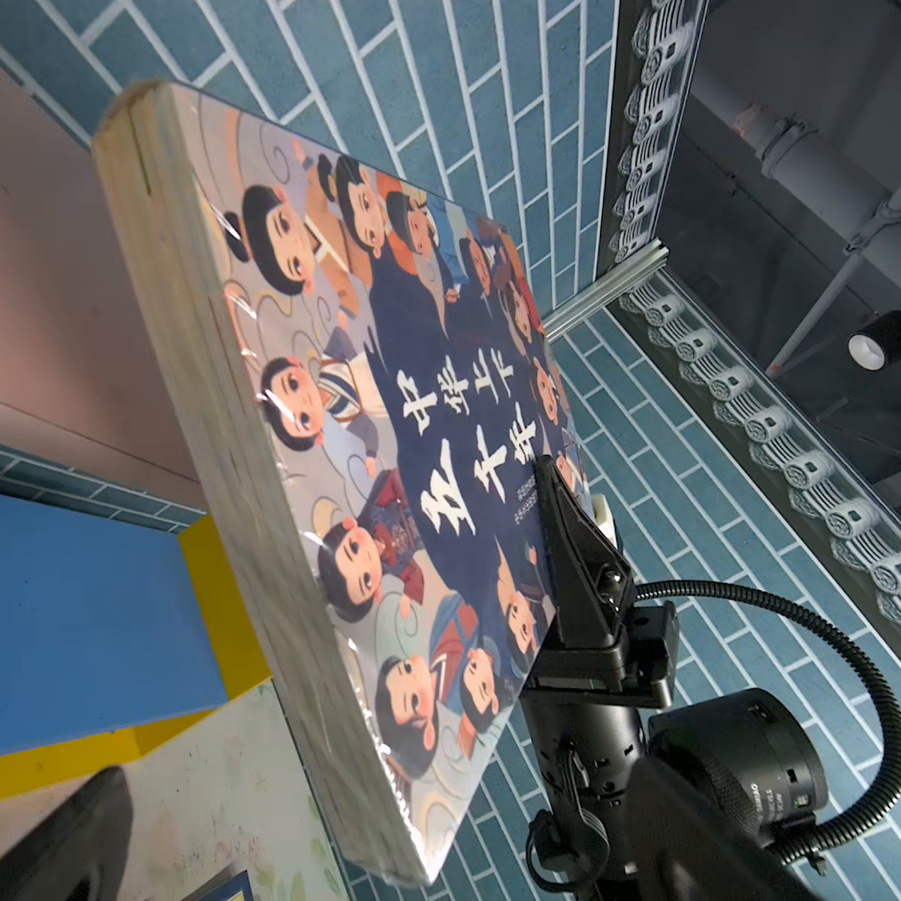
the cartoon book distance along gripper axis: 0.073m.
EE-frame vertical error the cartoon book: 0.065m up.
